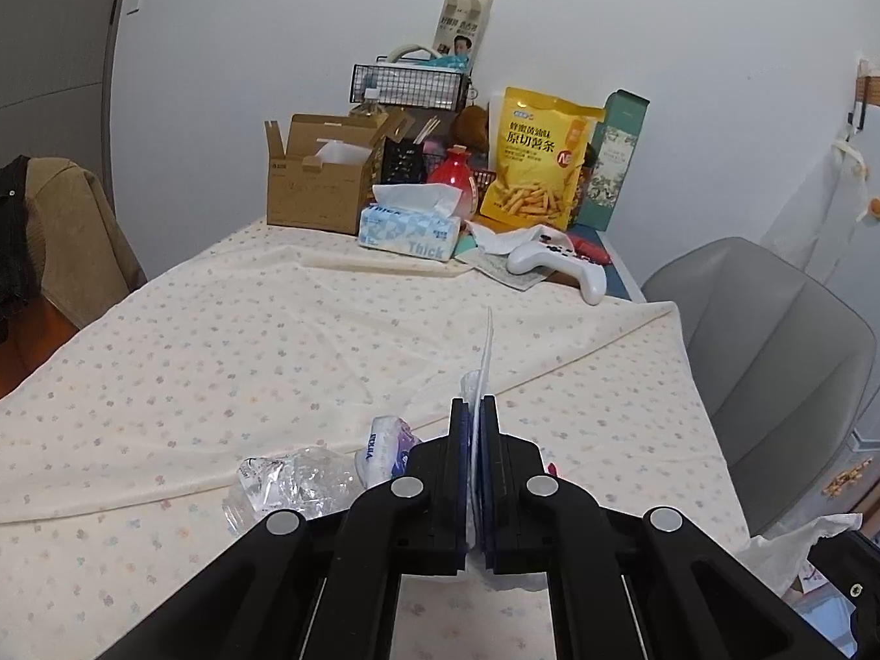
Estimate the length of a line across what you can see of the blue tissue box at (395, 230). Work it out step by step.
True size ≈ 14.3 cm
Opposite edges: (359, 225), (457, 240)
Apparent size = sqrt((457 - 359)^2 + (240 - 225)^2) = 99 px
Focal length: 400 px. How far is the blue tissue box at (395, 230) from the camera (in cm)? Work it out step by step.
Distance = focal length * true size / apparent size = 400 * 14.3 / 99 = 57.8 cm
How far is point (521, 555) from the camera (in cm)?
6.6
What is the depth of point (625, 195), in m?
0.959
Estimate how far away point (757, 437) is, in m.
0.497
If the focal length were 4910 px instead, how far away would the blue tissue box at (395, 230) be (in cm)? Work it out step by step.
Distance = focal length * true size / apparent size = 4910 * 14.3 / 99 = 709.2 cm
